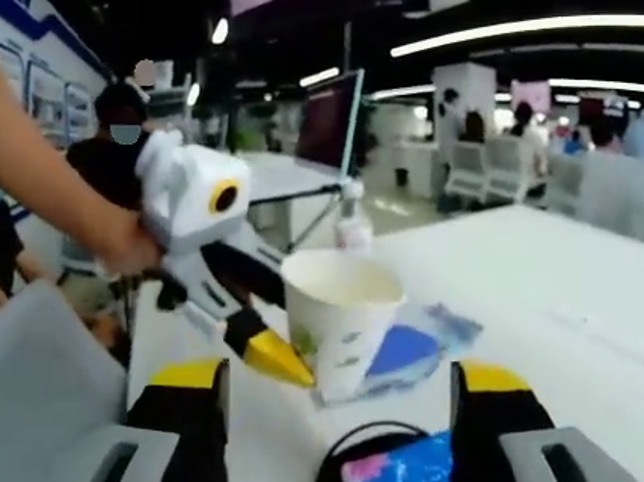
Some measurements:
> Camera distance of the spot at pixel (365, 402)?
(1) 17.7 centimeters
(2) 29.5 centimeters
2
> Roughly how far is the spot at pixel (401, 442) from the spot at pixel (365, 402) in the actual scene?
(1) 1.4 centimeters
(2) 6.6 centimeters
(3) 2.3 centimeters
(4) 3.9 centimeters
2
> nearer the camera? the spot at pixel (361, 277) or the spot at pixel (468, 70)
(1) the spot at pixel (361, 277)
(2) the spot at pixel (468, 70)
1
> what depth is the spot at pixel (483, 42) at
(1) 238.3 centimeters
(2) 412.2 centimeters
2
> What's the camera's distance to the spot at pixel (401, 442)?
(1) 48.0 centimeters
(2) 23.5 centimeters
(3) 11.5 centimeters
2
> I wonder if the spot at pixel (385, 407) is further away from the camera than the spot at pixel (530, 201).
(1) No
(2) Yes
1
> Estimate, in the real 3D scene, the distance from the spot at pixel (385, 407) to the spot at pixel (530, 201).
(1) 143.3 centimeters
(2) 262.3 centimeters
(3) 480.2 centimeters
2
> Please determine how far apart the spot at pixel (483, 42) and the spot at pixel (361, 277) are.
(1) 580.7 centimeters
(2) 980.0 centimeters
1
